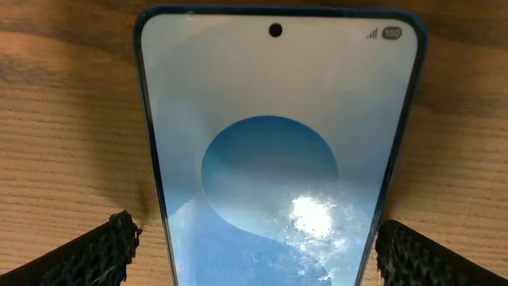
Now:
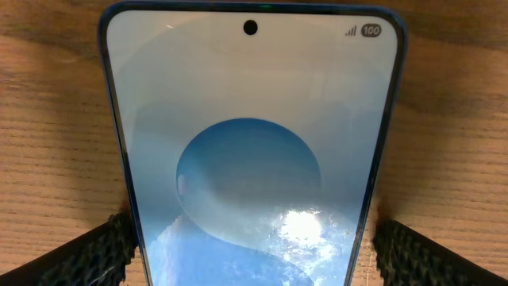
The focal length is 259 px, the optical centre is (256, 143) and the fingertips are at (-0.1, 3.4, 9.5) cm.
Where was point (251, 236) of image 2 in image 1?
[268, 227]
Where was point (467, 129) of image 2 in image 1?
[484, 128]
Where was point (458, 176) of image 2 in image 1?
[474, 175]
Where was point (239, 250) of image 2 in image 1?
[257, 239]
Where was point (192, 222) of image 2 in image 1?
[213, 211]
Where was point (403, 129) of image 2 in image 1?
[420, 127]
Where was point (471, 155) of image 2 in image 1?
[488, 154]
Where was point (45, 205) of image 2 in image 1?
[79, 193]
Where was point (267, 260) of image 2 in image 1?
[283, 250]
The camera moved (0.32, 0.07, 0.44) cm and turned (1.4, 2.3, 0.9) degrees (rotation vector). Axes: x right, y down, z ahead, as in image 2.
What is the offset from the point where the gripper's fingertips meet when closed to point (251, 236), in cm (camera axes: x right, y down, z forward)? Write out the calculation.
In image 1: (268, 227)
Lens distortion: small
Corrected for the turn = (268, 227) rotated by (-1.4, -2.3, -0.9) degrees = (259, 234)
Shift in x = 259 - 251 = 8 px, too small to triangulate
Estimated depth ≈ 8.5 cm
Right of the camera = (x - centre x) · depth / focal length = (251 - 256) · 8.5 / 259 = -0.2 cm
Down from the camera = (y - centre y) · depth / focal length = (236 - 143) · 8.5 / 259 = 3.1 cm
Offset = (right, down, depth) - fingertips = (-0.2, 3.1, 8.5) - (-0.1, 3.4, 9.5) = (-0.1, -0.3, -1.0) cm
Between the fingers? yes
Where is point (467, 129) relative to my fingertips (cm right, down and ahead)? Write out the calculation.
In image 1: (484, 128)
Lens distortion: small
Corrected for the turn = (484, 128) rotated by (-1.4, -2.3, -0.9) degrees = (466, 131)
Shift in y = 131 - 129 = 2 px, too small to triangulate
Estimated depth ≈ 7.8 cm
Right of the camera = (x - centre x) · depth / focal length = (467 - 256) · 7.8 / 259 = 6.4 cm
Down from the camera = (y - centre y) · depth / focal length = (129 - 143) · 7.8 / 259 = -0.4 cm
Offset = (right, down, depth) - fingertips = (6.4, -0.4, 7.8) - (-0.1, 3.4, 9.5) = (6.5, -3.8, -1.7) cm
Between the fingers? no
